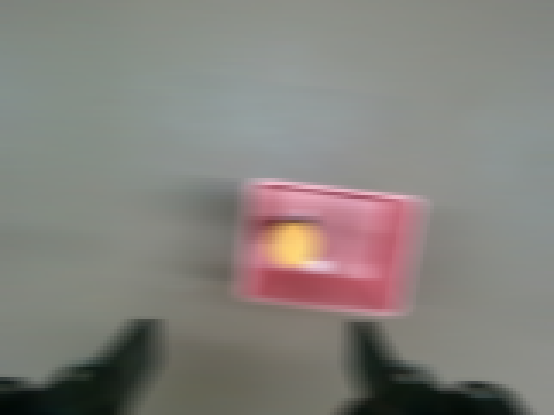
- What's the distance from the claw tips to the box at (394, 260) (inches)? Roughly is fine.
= 8
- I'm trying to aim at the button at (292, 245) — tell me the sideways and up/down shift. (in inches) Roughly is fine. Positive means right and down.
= (+1, -1)
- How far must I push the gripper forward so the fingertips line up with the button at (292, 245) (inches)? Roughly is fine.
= 4
